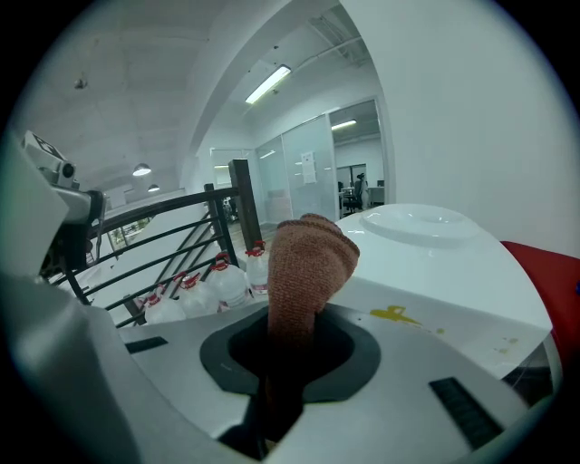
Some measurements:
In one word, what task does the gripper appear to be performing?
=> Wiping
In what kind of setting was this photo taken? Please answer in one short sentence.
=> The photo was taken indoors, in what appears to be an office building with white walls and glass partitions.
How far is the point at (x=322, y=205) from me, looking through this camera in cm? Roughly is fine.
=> 283 cm
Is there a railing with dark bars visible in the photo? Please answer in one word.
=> Yes
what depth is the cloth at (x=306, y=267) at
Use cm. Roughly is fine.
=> 7 cm
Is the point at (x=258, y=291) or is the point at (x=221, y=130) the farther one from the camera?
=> The point at (x=221, y=130)
